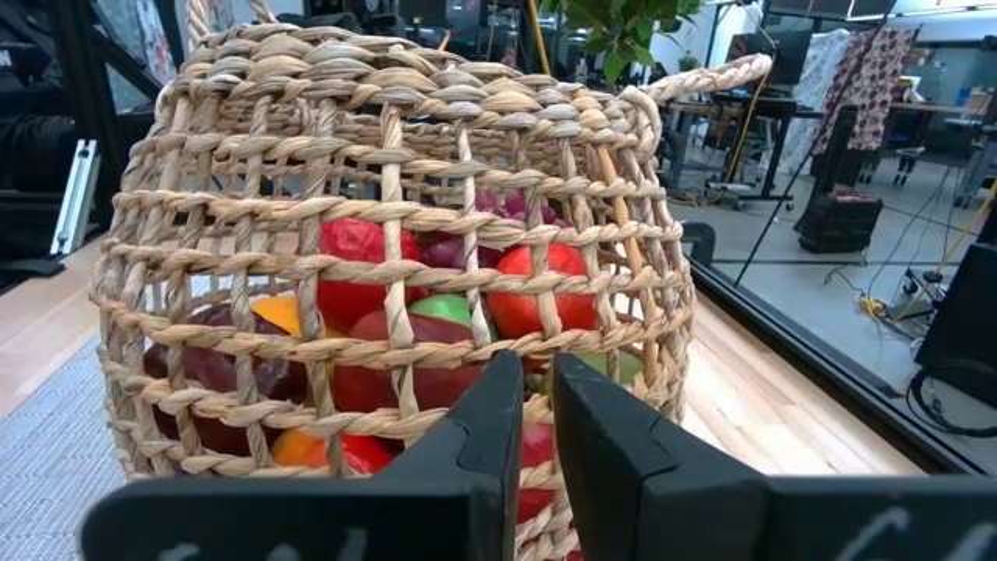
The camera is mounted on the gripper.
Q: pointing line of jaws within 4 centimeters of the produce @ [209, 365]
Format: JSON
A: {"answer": false}
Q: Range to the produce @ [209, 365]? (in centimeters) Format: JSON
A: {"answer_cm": 15.1}
